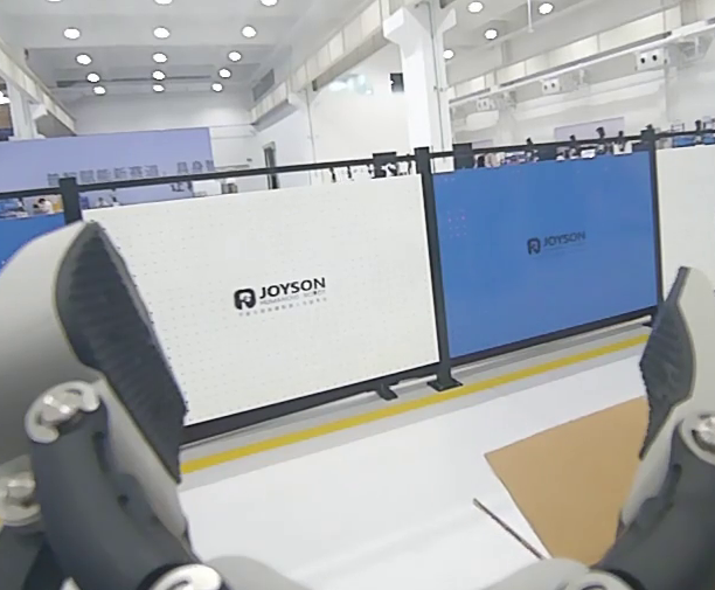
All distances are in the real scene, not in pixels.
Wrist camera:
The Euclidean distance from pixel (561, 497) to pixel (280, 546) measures 1.48 m.
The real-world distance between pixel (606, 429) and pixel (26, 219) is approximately 2.18 m.
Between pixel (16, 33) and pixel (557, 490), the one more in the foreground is pixel (557, 490).
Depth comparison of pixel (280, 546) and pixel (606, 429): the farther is pixel (280, 546).
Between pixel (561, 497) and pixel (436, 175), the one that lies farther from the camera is pixel (436, 175).
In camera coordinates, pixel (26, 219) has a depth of 2.08 m.
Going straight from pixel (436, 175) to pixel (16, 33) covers 7.24 m.
